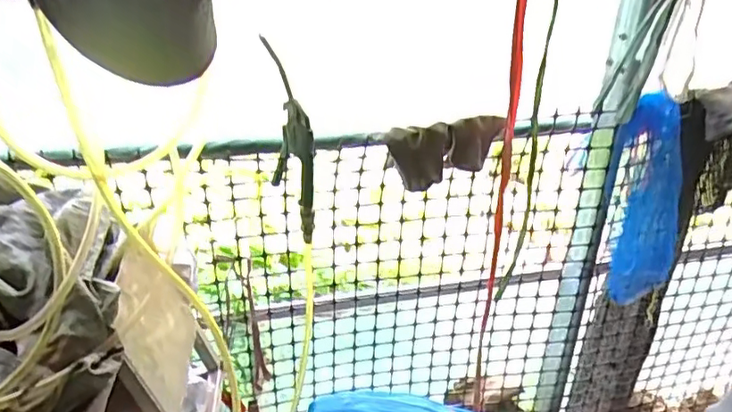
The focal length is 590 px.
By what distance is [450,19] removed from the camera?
591 millimetres

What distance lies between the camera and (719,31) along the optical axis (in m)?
0.822

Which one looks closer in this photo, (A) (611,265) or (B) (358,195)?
(B) (358,195)

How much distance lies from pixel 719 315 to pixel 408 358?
0.625m

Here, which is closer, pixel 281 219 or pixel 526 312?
pixel 281 219

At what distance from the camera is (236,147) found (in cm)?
93.6

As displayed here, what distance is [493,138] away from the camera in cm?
83.7

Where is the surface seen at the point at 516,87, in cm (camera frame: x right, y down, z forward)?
(19.8, -15.6, 77.3)

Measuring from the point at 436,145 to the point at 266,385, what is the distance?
1.749 ft

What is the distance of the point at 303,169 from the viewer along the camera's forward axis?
811 millimetres

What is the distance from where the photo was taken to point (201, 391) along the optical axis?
81.9 centimetres

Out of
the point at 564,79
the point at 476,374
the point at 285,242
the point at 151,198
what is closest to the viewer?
the point at 151,198

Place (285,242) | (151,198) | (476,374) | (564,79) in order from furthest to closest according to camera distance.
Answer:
(476,374), (564,79), (285,242), (151,198)

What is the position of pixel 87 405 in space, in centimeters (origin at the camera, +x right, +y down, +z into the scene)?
(-28.0, 20.1, 59.1)

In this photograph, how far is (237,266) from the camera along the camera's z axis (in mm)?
930

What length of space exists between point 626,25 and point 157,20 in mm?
686

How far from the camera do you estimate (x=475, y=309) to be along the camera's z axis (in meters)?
1.061

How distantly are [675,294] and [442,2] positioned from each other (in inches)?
33.50

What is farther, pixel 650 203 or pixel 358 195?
pixel 650 203

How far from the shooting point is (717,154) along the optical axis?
3.272 ft

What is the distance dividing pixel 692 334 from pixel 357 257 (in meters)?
0.713

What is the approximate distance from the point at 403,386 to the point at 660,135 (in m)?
0.638

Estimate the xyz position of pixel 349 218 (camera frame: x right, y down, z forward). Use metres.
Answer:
(-0.026, 0.019, 0.926)
